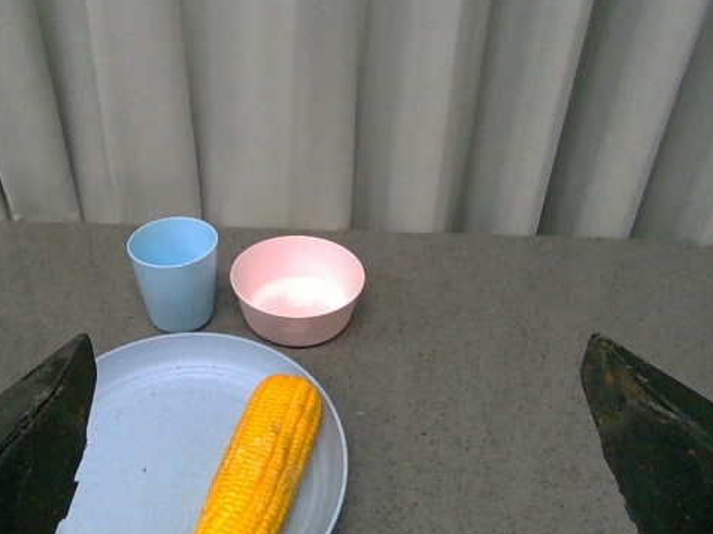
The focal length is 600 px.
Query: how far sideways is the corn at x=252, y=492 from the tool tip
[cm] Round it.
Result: left: 2 cm
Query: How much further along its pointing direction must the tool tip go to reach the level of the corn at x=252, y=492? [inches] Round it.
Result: around 6 in
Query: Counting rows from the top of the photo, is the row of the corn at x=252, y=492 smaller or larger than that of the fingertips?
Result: larger
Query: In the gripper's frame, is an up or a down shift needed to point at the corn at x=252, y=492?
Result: down
